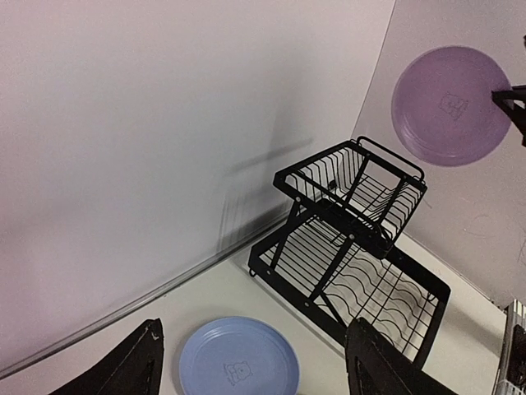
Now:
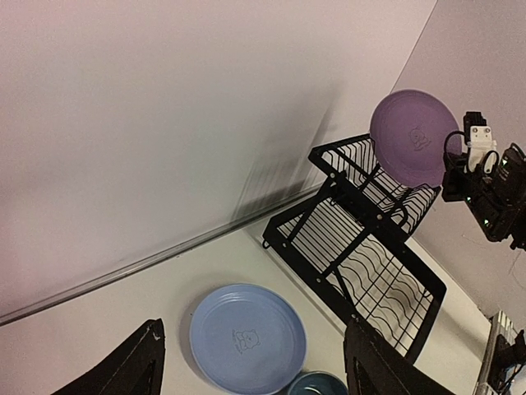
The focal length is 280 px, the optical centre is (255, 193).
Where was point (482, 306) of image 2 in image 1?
[494, 298]
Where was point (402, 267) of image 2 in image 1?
[401, 274]
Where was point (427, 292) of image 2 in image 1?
[431, 296]
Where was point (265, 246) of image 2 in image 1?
[252, 274]
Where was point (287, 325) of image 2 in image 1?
[279, 353]
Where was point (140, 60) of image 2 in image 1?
[76, 124]
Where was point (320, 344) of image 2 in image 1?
[317, 368]
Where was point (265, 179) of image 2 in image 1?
[244, 207]
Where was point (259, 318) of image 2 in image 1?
[250, 348]
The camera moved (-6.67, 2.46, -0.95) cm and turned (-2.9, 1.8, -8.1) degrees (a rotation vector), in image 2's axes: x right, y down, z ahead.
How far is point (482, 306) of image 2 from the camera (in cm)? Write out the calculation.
Same point in image 1: (494, 298)
Lens distortion: too large to triangulate
Depth ≈ 65.8 cm
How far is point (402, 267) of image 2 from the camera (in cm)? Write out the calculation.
Same point in image 1: (401, 274)
Lens distortion: too large to triangulate
Depth ≈ 63.5 cm
